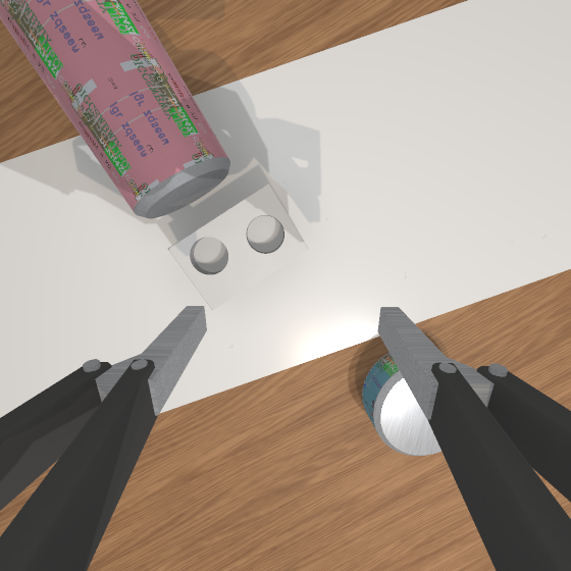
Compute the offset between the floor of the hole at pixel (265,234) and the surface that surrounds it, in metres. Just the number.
0.011
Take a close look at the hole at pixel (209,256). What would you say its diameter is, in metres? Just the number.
0.025
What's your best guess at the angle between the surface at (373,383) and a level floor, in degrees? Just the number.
90
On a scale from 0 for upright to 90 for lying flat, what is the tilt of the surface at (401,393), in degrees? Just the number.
90
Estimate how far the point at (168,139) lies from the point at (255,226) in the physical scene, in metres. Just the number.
0.075
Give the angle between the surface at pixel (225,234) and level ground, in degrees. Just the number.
0
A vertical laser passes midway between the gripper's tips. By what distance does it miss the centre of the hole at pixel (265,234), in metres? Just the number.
0.040
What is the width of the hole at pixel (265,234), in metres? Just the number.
0.025
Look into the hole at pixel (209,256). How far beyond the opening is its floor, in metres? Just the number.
0.012
